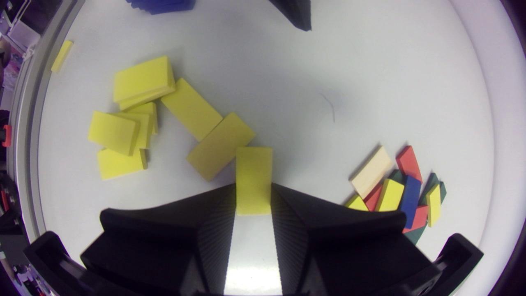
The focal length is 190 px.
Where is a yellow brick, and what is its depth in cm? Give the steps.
Pixel: (232, 135)
Edges: (196, 170), (244, 123)
Apparent span = sqrt((244 - 196)^2 + (170 - 123)^2) = 67 px
True span: about 4.2 cm
Distance from the camera = focal length * true span / apparent span = 190 * 4.2 / 67 = 11.9 cm
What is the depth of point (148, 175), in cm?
11.3
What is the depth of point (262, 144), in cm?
11.9
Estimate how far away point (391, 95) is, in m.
0.129
